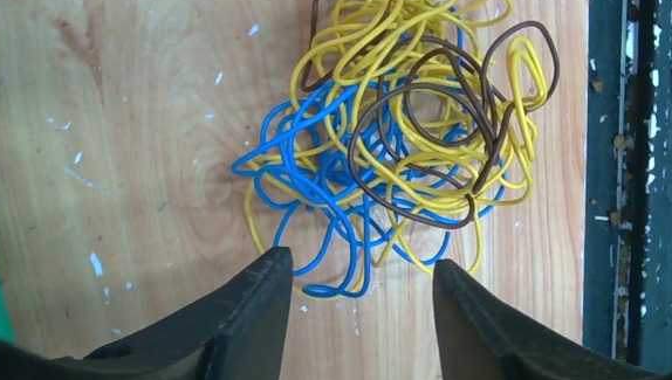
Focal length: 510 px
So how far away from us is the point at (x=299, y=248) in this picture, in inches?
7.9
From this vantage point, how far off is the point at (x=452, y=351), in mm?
110
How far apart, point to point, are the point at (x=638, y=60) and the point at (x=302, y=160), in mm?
176
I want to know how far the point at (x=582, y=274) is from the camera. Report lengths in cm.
24.1
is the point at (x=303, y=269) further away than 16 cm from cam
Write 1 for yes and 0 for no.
1
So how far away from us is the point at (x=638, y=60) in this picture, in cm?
23.8
